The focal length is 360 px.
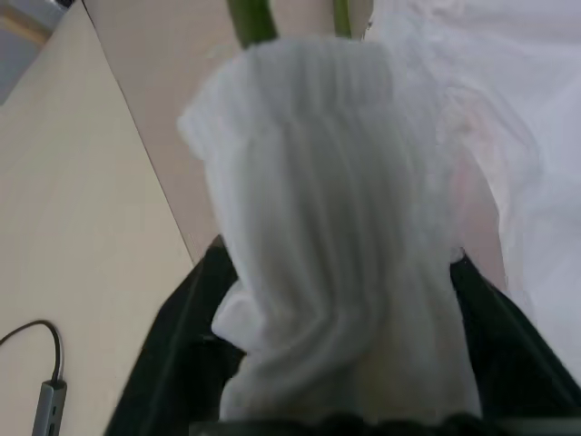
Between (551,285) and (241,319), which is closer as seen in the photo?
(241,319)

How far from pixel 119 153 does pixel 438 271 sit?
40.1 centimetres

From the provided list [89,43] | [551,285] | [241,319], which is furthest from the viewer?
[89,43]

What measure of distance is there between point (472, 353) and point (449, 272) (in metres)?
0.015

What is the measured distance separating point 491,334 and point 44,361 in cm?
47.3

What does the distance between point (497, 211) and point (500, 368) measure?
0.500 ft

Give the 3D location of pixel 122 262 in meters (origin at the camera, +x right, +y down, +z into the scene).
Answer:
(-0.167, 0.044, 0.360)

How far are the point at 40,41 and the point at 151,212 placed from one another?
410 mm

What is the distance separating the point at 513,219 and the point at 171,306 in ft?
0.608

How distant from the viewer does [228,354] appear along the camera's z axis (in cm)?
6.3

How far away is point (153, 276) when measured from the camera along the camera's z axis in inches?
13.13

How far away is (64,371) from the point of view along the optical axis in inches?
14.72

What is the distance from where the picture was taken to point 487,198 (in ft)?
0.643

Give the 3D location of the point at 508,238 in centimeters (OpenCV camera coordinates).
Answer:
(11.6, 1.1, 18.8)

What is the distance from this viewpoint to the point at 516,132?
0.194 meters

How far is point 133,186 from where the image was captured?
37.2cm

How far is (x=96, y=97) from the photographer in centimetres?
44.1

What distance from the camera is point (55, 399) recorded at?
360 mm

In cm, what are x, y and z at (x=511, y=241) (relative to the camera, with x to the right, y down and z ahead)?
(11.6, 1.2, 18.7)

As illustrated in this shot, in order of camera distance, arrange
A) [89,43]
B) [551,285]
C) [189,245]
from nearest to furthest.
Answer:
[551,285]
[189,245]
[89,43]

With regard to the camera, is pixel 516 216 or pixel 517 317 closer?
pixel 517 317

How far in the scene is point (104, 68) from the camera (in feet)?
1.455

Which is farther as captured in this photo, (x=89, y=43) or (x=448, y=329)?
(x=89, y=43)
